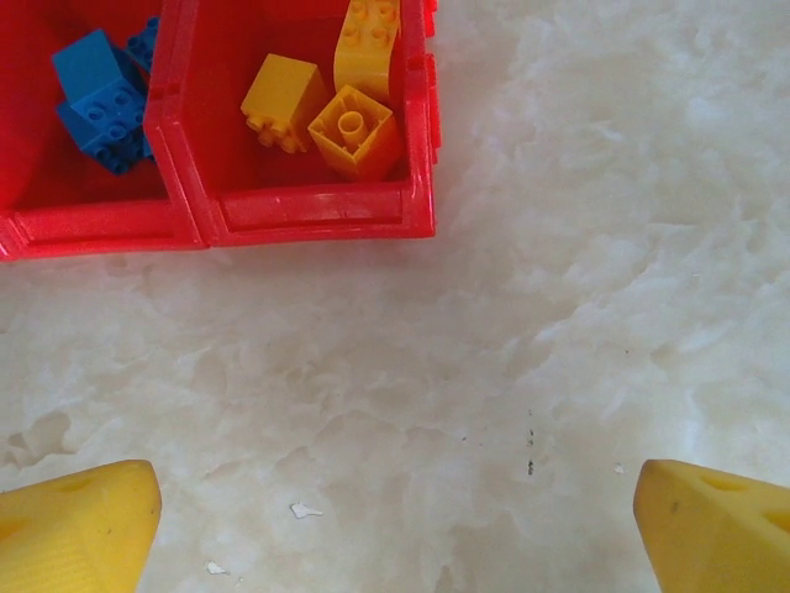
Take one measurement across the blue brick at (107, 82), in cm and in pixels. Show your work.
Actual size ~ 4.0 cm
Edges: (71, 108), (133, 65)
Size in the image = sqrt((133 - 71)**2 + (108 - 65)**2) = 75 px
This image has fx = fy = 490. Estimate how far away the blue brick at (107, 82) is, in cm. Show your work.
Depth = focal length * actual size / size in the image = 490 * 4.0 / 75 = 26.1 cm
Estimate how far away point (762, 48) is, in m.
0.27
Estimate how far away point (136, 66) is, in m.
0.28
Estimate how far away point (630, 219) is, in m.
0.25
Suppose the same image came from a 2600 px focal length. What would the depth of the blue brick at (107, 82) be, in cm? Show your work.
Depth = focal length * actual size / size in the image = 2600 * 4.0 / 75 = 138.7 cm
